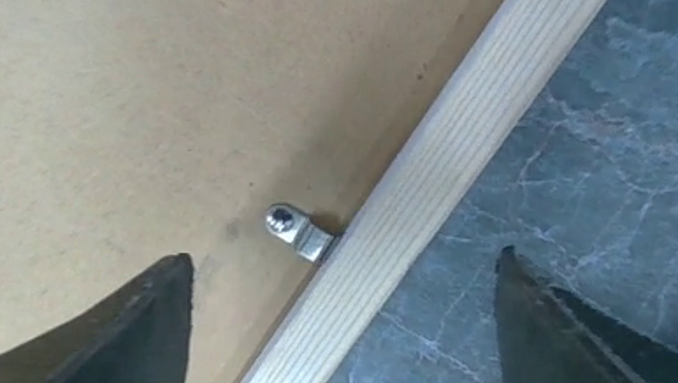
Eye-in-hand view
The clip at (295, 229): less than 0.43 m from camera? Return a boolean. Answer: True
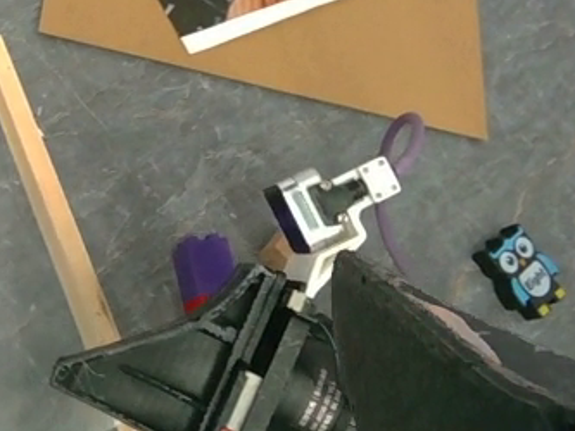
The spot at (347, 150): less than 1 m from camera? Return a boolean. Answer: True
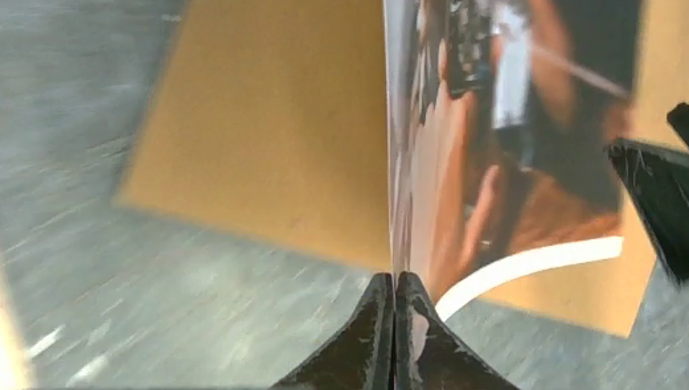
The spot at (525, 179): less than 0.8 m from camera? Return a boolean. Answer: True
